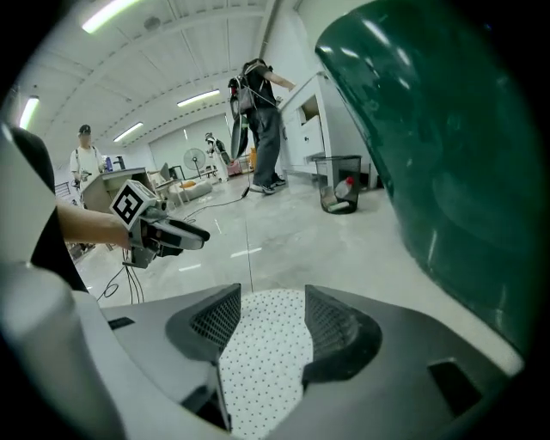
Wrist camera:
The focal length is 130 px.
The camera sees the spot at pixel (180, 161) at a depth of 429 centimetres.
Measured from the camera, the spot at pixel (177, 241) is 20 centimetres away.
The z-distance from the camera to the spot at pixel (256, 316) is 25 centimetres.
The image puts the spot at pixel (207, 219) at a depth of 95 centimetres.
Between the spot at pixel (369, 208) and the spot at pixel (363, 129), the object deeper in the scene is the spot at pixel (369, 208).
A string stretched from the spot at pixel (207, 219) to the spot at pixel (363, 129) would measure 105 centimetres.
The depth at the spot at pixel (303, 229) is 55 centimetres.
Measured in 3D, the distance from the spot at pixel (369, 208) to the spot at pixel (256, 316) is 70 centimetres.
